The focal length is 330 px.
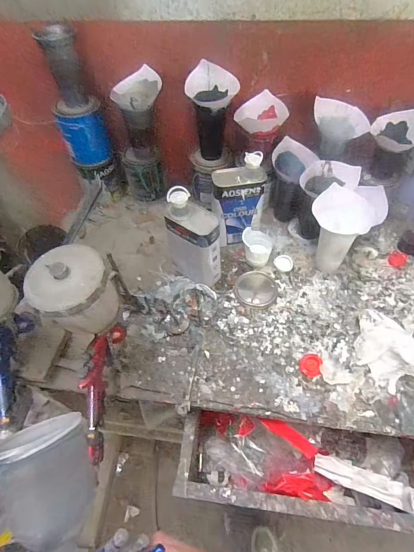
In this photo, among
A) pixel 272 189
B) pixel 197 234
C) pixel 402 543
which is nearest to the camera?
pixel 197 234

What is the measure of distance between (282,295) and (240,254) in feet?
0.500

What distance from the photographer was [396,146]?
700 millimetres

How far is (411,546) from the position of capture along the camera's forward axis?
106.2 cm

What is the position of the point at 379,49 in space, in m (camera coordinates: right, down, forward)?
(0.347, -0.457, 0.656)

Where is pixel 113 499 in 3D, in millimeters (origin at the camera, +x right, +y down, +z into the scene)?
(-351, 838, 1221)

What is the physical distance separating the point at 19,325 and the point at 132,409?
676 millimetres

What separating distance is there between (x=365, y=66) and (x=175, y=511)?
149.2cm

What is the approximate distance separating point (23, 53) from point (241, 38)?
1.827 ft

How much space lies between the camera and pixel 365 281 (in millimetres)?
738

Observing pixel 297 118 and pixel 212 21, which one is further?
pixel 297 118

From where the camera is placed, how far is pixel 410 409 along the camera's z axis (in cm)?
58.1

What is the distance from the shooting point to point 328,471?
2.209ft

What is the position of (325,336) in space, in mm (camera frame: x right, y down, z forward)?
(240, 123, 660)

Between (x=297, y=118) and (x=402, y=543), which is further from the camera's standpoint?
(x=402, y=543)

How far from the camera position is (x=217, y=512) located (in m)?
1.195

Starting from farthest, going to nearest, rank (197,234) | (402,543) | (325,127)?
1. (402,543)
2. (325,127)
3. (197,234)

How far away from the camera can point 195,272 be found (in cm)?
73.6

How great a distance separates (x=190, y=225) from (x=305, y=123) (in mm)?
403

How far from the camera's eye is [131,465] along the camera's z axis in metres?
1.283

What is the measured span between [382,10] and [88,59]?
1.941ft

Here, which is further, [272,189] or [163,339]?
[272,189]

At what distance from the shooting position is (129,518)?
119.1 cm
